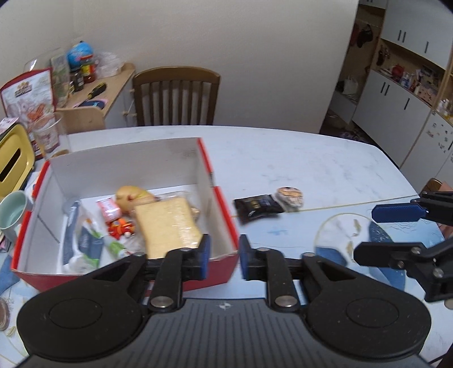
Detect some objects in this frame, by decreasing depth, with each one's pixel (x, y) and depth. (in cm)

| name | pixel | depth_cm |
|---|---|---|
| wooden chair | [181, 94] | 106.3 |
| wooden chair | [82, 119] | 49.5 |
| round wrapped snack | [292, 197] | 38.6 |
| red and white box | [160, 166] | 36.1 |
| black snack packet | [249, 209] | 35.9 |
| red toy | [119, 227] | 30.6 |
| pink small box | [110, 211] | 30.2 |
| clear drinking glass | [49, 132] | 27.6 |
| yellow sponge | [165, 226] | 27.2 |
| blue white plastic package | [83, 240] | 25.7 |

